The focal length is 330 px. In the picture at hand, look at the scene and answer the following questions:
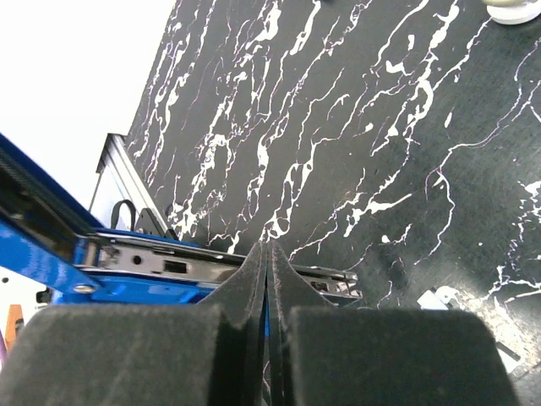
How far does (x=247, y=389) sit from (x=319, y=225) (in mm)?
240

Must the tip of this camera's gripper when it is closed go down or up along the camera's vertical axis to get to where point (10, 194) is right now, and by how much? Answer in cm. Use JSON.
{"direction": "up", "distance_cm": 2.3}

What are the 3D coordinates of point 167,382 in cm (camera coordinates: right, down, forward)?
(-0.9, 1.5, 2.9)

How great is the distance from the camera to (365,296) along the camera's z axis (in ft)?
0.851

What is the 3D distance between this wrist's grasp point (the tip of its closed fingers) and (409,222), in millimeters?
139

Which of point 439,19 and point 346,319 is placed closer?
point 346,319

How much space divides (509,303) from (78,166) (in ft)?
2.322

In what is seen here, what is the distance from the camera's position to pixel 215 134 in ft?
1.351

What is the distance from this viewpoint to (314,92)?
1.012ft

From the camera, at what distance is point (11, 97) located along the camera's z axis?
51.7cm

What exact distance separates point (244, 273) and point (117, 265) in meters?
0.053

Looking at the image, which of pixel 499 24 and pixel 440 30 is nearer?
pixel 499 24

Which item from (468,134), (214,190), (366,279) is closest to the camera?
(468,134)

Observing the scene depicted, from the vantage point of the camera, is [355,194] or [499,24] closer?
[499,24]

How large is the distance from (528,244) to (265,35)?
30.8 cm

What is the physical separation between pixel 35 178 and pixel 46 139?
0.601 meters

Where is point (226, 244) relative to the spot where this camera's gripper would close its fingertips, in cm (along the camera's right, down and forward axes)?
(-5.0, 2.4, 23.7)

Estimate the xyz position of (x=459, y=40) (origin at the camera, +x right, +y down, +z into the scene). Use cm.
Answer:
(12.9, -11.4, 22.4)

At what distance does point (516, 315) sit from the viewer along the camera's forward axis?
0.195 meters

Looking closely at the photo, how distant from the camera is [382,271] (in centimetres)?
25.5

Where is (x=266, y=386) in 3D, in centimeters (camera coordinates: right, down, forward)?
(-0.1, 5.0, 9.2)

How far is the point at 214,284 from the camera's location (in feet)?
0.472

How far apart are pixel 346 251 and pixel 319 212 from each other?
0.140 ft

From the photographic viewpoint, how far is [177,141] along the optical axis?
0.474 meters

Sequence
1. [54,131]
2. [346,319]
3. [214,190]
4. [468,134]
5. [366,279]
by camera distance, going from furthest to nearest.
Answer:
[54,131] → [214,190] → [366,279] → [468,134] → [346,319]

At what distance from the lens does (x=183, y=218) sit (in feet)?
1.491

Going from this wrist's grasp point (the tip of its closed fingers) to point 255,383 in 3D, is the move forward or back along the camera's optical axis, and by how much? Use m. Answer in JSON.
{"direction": "back", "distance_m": 0.087}
